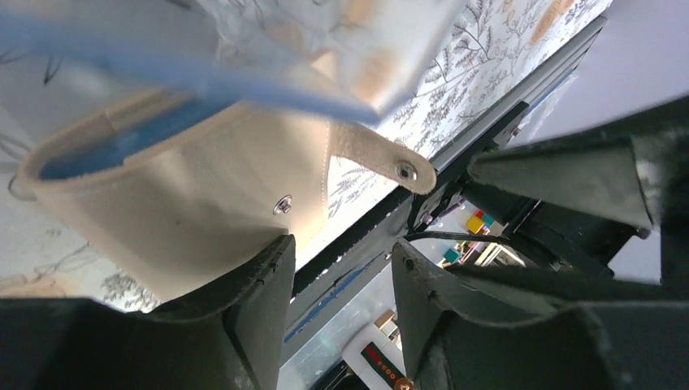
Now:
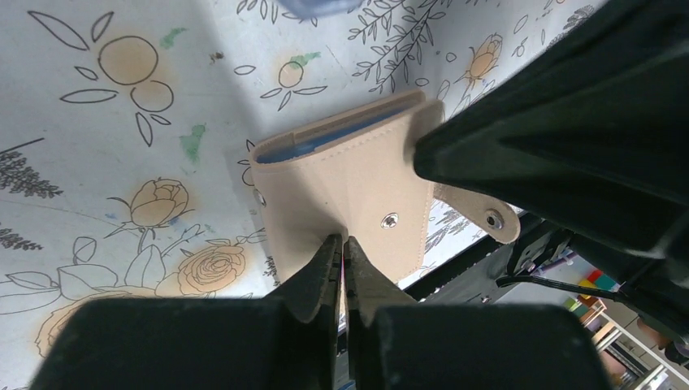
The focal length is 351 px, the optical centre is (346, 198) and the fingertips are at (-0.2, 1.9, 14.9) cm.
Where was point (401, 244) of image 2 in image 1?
[299, 222]
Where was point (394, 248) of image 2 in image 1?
[292, 226]
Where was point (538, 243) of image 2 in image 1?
[435, 196]
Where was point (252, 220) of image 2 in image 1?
[55, 243]
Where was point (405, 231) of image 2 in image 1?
[302, 209]
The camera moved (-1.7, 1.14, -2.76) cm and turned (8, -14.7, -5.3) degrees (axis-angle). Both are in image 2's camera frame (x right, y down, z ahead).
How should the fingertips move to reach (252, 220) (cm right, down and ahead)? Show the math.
In image 1: (55, 243)
Lens distortion: small
Corrected for the turn = (55, 243) rotated by (-8, 14.7, 5.3) degrees = (174, 263)
Parallax in x = 174 - 252 = -78 px
Pixels from centre = 174 - 346 = -172 px
Depth = (focal length * move right - pixels from centre * move ahead) / parallax = (351 * (-1.7) - (-172) * (-2.76)) / (-78) = (-596.7 - 474.72) / (-78) = -1071.42 / (-78) = 13.7 cm
Right of the camera = (x - centre x) * depth / focal length = (252 - 346) * 13.7 / 351 = -3.7 cm
Down from the camera = (y - centre y) * depth / focal length = (220 - 198) * 13.7 / 351 = 0.9 cm
Offset = (right, down, depth) - fingertips = (-3.7, 0.9, 13.7) - (-0.2, 1.9, 14.9) = (-3.5, -1.0, -1.2) cm
Between the fingers? maybe
